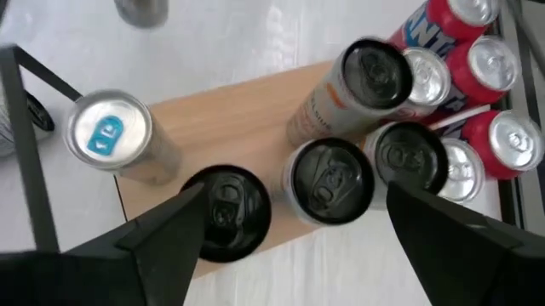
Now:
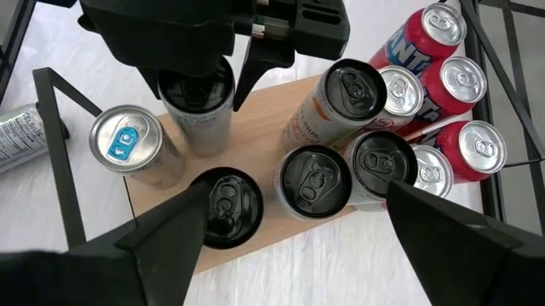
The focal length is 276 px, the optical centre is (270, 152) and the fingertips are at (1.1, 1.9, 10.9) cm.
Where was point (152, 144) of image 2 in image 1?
[139, 137]
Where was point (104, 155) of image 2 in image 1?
[83, 149]
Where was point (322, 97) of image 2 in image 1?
[338, 82]
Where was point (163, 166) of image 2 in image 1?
[154, 161]
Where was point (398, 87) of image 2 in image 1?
[421, 72]
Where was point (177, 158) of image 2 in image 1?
[171, 152]
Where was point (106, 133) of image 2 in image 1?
[85, 123]
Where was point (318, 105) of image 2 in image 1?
[332, 92]
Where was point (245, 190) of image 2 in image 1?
[249, 192]
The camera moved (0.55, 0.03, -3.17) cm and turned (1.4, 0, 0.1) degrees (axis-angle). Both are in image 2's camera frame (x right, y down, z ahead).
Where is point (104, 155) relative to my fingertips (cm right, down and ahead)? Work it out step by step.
Match in image 1: (83, 149)
Lens distortion: small
With the camera's turn undone = (83, 149) rotated by (-1.4, 0, -0.1) degrees = (83, 156)
Parallax in x = 83 - 104 = -21 px
Pixels from centre = 83 - 270 = -187 px
Depth = (focal length · move right - pixels from centre · move ahead) / parallax = (276 · 0.55 - (-187) · (-3.17)) / (-21) = (151.8 - 592.79) / (-21) = -440.99 / (-21) = 21.0 cm
Right of the camera ≈ -12.8 cm
Down from the camera ≈ 0.2 cm
From the fingertips = (right, down, depth) - fingertips = (-12.8, 0.2, 21.0) - (1.1, 1.9, 10.9) = (-13.9, -1.7, 10.1) cm
Would the fingertips close on that exact spot? no
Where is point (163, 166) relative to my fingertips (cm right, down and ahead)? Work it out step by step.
Match in image 1: (154, 161)
Lens distortion: small
With the camera's turn undone = (154, 161) rotated by (-1.4, 0, -0.1) degrees = (154, 168)
Parallax in x = 154 - 163 = -9 px, too small to triangulate
Estimated depth ≈ 24.3 cm
Right of the camera = (x - centre x) · depth / focal length = (163 - 270) · 24.3 / 276 = -9.4 cm
Down from the camera = (y - centre y) · depth / focal length = (166 - 152) · 24.3 / 276 = 1.2 cm
From the fingertips = (right, down, depth) - fingertips = (-9.4, 1.2, 24.3) - (1.1, 1.9, 10.9) = (-10.5, -0.7, 13.4) cm
Would the fingertips close on that exact spot? no
